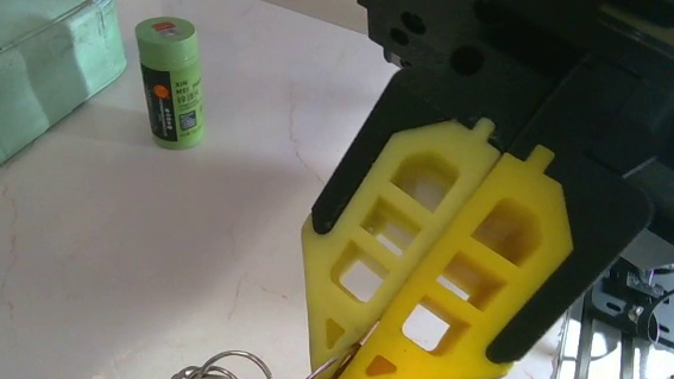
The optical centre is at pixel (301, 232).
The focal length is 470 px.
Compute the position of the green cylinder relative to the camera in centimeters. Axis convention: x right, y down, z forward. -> (-10.8, -15.5, 37.4)
